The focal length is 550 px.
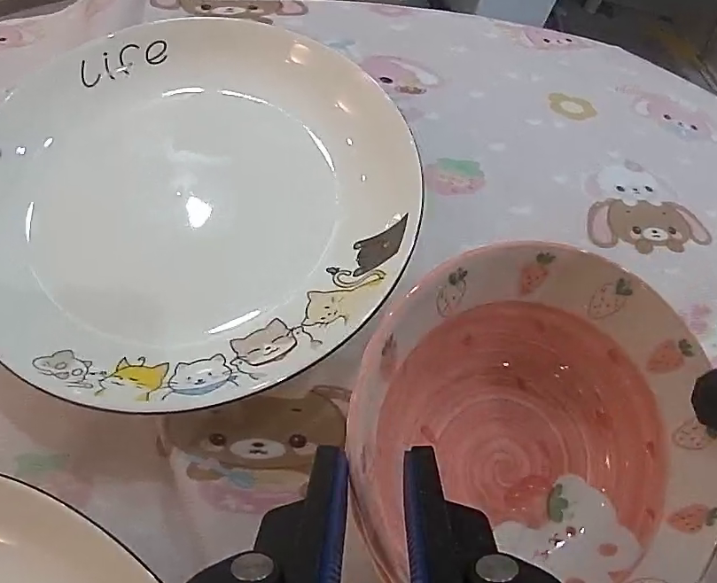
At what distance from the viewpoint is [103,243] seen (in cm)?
21.3

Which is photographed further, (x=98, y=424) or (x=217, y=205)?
(x=217, y=205)

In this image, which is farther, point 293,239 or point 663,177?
point 663,177

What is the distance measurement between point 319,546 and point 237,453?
10.7 cm

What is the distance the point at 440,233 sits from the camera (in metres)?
0.24

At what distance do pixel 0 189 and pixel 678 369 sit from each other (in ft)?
0.89

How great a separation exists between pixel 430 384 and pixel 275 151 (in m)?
0.14

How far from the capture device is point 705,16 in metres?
1.72

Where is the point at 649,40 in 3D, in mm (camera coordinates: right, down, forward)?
(1125, -1007, 1757)

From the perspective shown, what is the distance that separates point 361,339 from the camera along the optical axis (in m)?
0.21

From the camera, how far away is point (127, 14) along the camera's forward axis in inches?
10.44

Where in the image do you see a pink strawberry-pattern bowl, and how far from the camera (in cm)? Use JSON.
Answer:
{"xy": [543, 423], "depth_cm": 18.3}

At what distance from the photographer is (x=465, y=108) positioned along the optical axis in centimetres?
29.1

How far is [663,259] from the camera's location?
266mm

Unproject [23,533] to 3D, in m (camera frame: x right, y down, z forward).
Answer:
(-0.109, 0.076, 0.138)

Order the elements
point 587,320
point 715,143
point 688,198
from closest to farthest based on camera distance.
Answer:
point 587,320 < point 688,198 < point 715,143

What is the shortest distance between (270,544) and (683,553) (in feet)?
0.41

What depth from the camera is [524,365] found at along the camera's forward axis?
0.597ft
